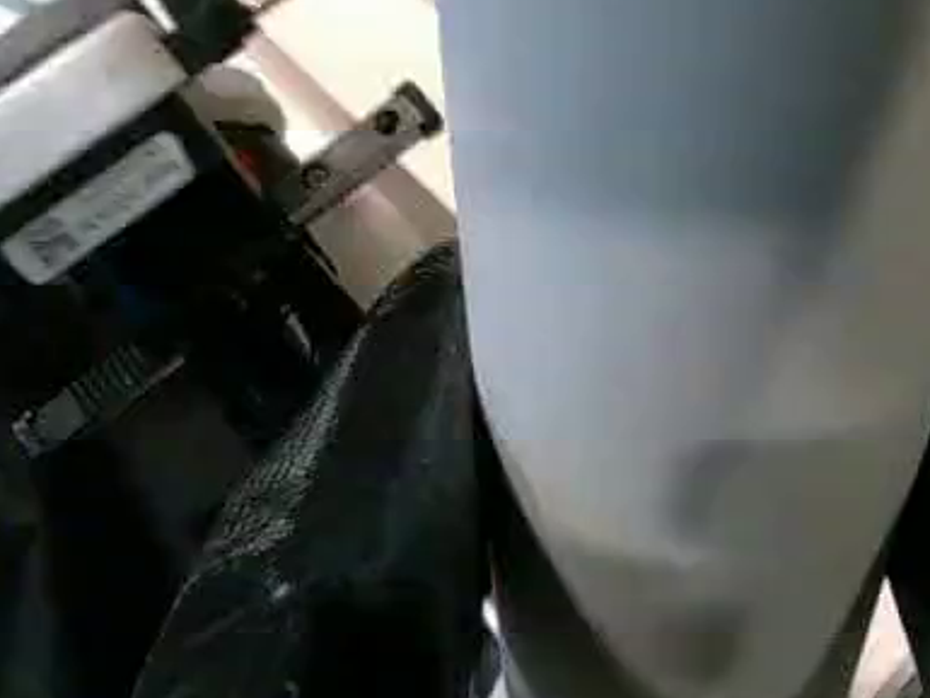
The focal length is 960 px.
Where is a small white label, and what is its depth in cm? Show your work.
Pixel: (88, 211)
Edges: (15, 270), (184, 149)
Span in the image = sqrt((184 - 15)^2 + (270 - 149)^2) = 208 px
Physical span ≈ 3.5 cm
Distance from the camera = focal length * physical span / span in the image = 960 * 3.5 / 208 = 16.2 cm
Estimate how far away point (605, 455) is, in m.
0.066
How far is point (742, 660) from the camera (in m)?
0.075
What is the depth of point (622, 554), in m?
0.071
